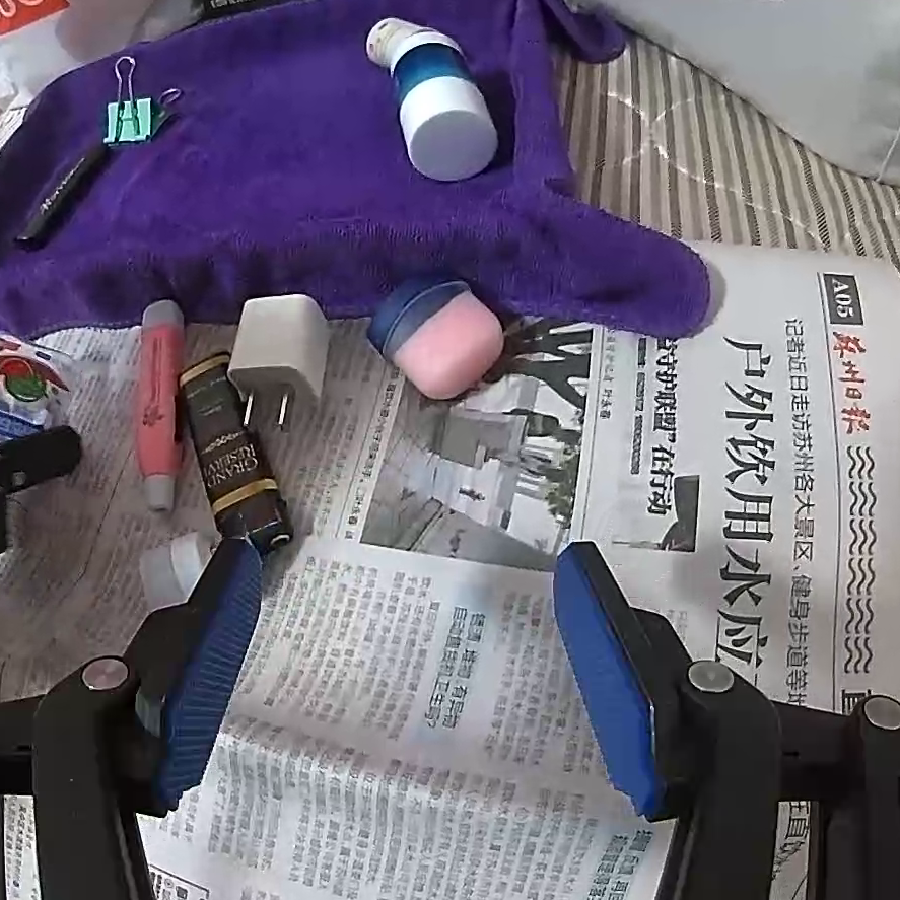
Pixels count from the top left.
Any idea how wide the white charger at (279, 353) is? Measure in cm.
3.1cm
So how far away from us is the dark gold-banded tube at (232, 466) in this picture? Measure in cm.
19.3cm
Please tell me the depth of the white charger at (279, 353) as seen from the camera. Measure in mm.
193mm
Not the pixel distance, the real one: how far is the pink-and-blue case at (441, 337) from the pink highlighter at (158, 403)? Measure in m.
0.104m
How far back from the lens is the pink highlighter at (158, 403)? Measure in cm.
21.1cm
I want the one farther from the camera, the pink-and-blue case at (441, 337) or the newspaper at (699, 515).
the pink-and-blue case
